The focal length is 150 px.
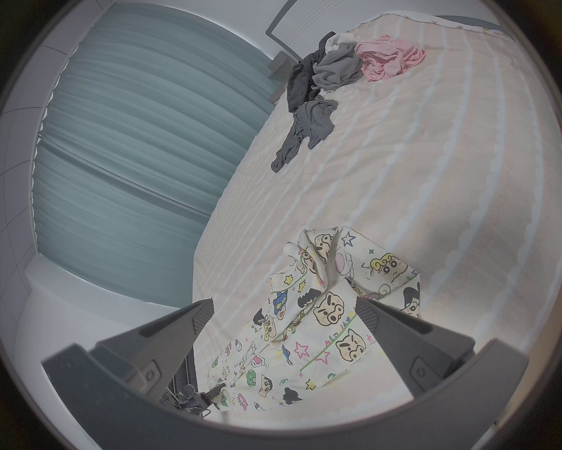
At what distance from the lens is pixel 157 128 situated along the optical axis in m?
0.945

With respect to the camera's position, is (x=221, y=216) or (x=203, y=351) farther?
(x=221, y=216)

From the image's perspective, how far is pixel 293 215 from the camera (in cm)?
36.6

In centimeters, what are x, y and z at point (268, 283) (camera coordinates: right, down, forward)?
(-2.7, 14.0, 34.8)

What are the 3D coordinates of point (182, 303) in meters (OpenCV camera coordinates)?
(-1.453, 1.155, 1.844)

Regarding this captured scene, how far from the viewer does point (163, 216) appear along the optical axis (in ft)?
4.304

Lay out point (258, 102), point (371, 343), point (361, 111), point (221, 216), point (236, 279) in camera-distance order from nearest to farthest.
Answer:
point (371, 343) → point (361, 111) → point (236, 279) → point (221, 216) → point (258, 102)

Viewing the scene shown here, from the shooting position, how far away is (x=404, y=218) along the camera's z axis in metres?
0.172

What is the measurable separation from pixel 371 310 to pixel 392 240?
151 mm

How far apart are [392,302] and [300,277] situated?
5.76 inches

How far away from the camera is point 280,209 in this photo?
422 mm

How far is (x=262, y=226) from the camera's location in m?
0.467

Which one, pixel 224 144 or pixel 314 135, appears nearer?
pixel 314 135

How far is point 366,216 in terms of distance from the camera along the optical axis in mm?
220

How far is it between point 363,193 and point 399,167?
0.073 metres

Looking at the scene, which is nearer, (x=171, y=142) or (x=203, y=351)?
(x=203, y=351)

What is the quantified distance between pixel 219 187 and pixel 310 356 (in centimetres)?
153.9

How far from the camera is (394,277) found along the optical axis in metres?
0.159

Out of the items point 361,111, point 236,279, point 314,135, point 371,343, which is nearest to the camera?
point 371,343

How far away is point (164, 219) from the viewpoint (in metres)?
1.329

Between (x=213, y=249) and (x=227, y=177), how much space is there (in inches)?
34.12

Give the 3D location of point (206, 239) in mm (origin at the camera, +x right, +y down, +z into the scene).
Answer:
(-555, 110, 1071)

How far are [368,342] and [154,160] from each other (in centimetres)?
170.7
